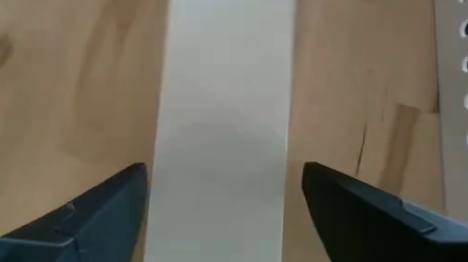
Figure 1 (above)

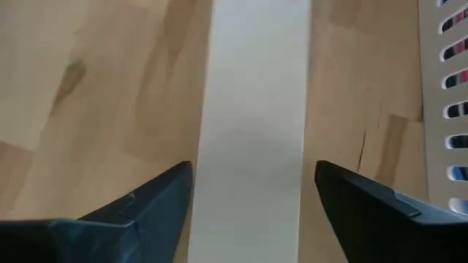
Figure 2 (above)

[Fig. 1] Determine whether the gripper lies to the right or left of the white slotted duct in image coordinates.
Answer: left
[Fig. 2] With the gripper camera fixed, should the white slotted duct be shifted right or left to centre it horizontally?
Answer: left
